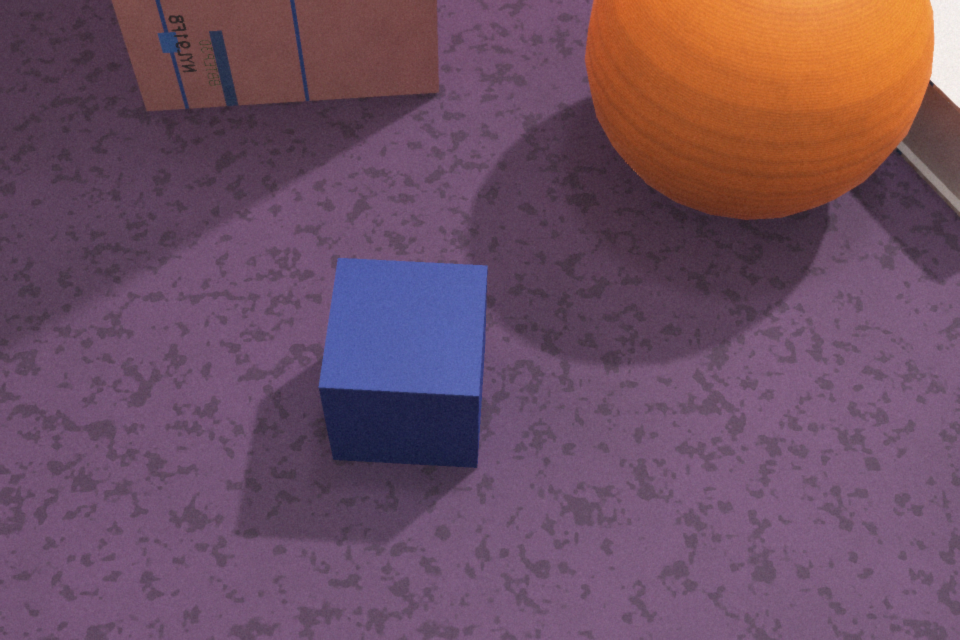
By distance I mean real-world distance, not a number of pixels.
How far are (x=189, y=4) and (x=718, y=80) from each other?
10.4 centimetres

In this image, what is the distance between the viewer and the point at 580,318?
231mm

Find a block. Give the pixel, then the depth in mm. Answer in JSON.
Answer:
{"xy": [405, 362], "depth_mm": 195}

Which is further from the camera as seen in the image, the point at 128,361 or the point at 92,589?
the point at 128,361

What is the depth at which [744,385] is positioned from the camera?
223 millimetres

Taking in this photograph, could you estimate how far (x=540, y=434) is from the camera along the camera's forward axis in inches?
8.53

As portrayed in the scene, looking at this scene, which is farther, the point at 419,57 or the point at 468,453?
the point at 419,57

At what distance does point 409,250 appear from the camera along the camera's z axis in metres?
0.239

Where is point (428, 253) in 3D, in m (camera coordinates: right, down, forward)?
(-0.010, -0.013, 0.239)

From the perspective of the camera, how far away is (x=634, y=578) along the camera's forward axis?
0.202 metres

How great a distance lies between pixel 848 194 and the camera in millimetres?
248

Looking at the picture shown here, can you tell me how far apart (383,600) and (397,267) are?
2.20 inches

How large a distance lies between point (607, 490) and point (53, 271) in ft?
0.379

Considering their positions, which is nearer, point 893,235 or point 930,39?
point 930,39

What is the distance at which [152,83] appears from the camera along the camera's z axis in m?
0.251

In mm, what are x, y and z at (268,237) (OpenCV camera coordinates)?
(-42, -16, 240)

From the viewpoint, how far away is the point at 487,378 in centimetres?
22.3

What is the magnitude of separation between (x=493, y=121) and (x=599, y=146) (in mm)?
23
